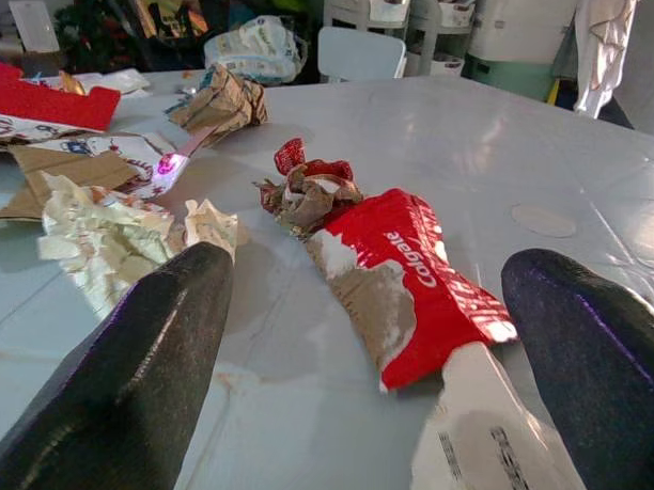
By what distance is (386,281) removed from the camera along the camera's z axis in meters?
0.23

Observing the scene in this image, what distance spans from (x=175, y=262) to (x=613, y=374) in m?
0.08

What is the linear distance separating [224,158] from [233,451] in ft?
0.87

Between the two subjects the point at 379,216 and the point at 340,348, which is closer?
the point at 340,348

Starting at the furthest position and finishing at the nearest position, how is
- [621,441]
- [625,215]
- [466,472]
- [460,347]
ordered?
[625,215], [460,347], [466,472], [621,441]

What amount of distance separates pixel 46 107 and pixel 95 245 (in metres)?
0.26

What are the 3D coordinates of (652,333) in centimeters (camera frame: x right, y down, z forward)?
(4.8, 1.3, 6.4)

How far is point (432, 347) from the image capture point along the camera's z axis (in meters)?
0.20

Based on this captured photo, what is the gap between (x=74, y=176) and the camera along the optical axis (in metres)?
0.30

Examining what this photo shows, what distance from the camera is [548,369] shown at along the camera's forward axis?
0.09m

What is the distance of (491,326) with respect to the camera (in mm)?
211

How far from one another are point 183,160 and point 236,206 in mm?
49

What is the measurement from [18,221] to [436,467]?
0.27 metres

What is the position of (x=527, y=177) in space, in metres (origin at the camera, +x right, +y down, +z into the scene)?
(0.197, -0.067, 0.423)

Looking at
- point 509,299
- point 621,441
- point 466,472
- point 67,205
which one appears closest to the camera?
point 621,441

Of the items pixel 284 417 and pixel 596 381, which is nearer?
pixel 596 381

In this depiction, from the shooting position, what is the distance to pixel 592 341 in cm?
7.1

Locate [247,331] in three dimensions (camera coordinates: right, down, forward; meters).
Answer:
(-0.039, 0.042, 0.213)

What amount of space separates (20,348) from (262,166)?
22.7 cm

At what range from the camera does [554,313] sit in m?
0.08

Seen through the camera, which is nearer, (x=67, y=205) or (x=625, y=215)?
(x=67, y=205)

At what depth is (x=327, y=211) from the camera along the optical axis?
0.27 meters

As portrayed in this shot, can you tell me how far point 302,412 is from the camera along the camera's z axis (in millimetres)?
180
